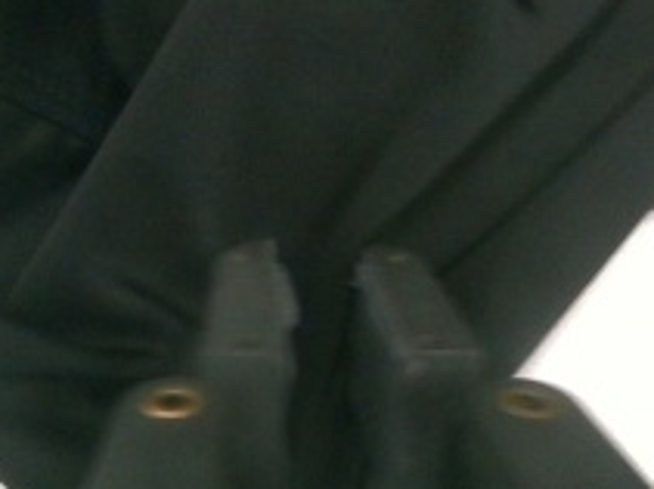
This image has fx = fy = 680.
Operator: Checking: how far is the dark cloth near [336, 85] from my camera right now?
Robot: 10.9 cm
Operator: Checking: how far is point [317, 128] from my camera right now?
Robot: 10.9 cm
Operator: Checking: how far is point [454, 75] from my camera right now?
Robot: 11.2 cm
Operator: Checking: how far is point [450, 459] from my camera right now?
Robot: 7.1 cm
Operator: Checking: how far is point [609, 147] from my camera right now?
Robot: 12.6 cm
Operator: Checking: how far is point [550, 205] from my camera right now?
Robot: 12.3 cm
